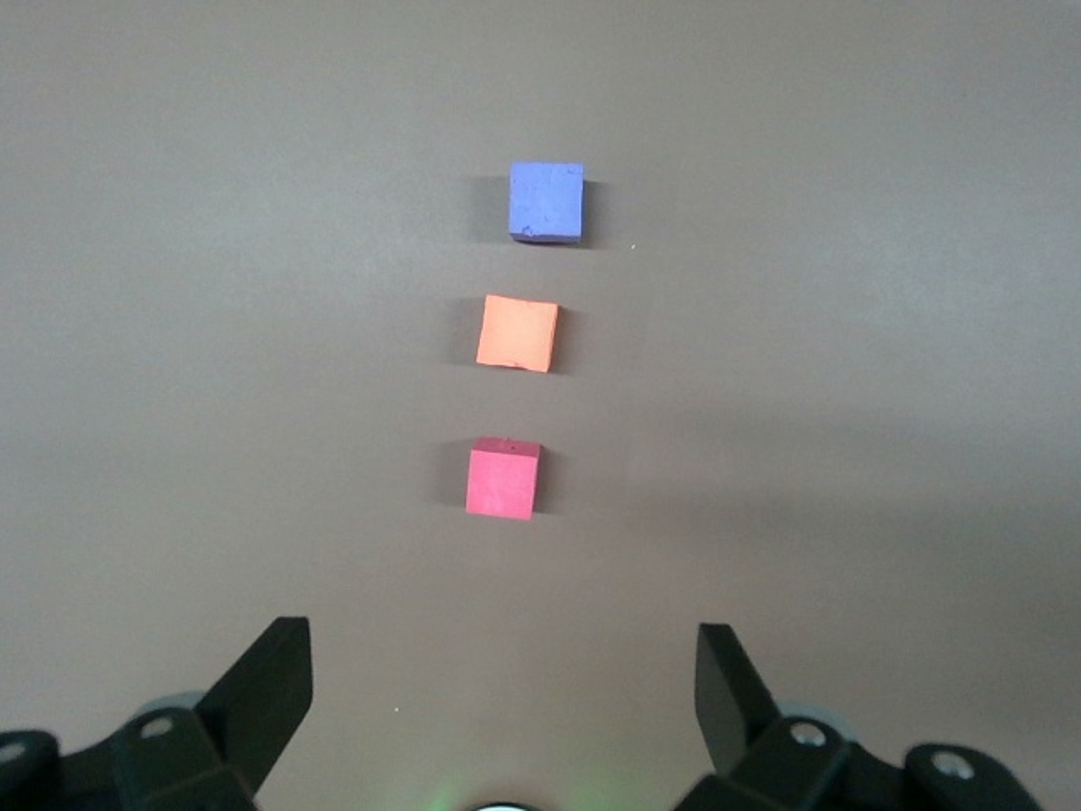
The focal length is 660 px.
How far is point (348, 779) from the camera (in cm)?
70.8
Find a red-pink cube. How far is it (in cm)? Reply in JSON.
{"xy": [504, 478], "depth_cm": 58.9}
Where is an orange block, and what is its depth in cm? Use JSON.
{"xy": [519, 332], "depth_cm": 57.0}
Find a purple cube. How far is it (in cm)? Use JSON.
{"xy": [544, 201], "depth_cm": 55.2}
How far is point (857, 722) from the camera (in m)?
0.68
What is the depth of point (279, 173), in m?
0.61
